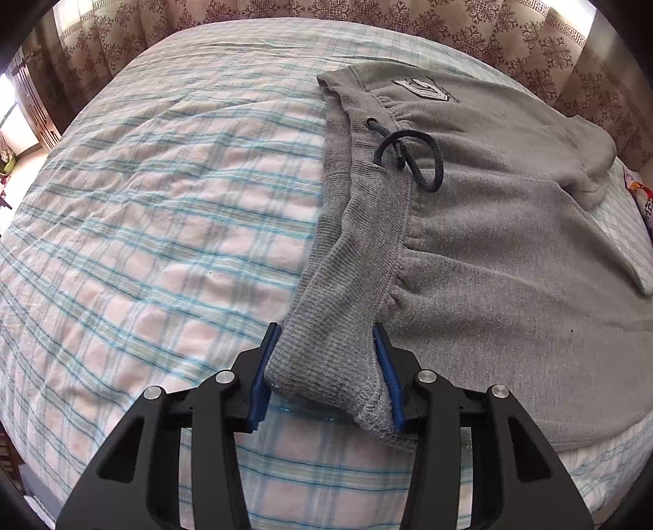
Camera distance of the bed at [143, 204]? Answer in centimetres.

15.6 cm.

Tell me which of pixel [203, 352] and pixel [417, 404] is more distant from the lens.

Pixel [203, 352].

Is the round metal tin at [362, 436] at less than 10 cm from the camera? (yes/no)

Round metal tin not visible.

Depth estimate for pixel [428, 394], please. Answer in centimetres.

6.8 cm.

